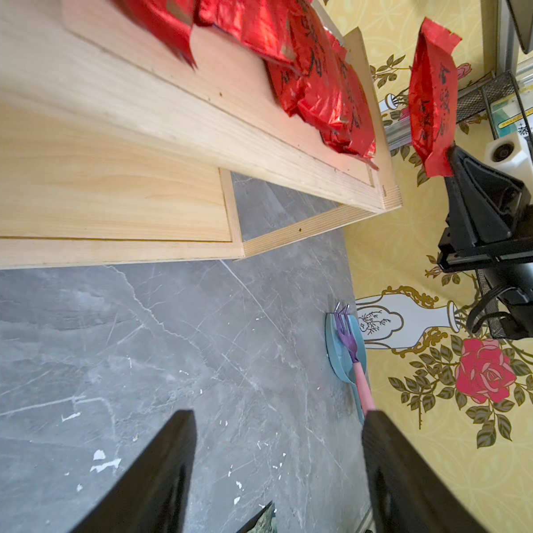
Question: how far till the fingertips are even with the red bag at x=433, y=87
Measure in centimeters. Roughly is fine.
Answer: 18cm

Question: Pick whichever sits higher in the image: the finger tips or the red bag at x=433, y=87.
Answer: the red bag at x=433, y=87

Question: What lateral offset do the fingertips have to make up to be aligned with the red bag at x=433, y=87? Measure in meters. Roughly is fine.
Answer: 0.11m right

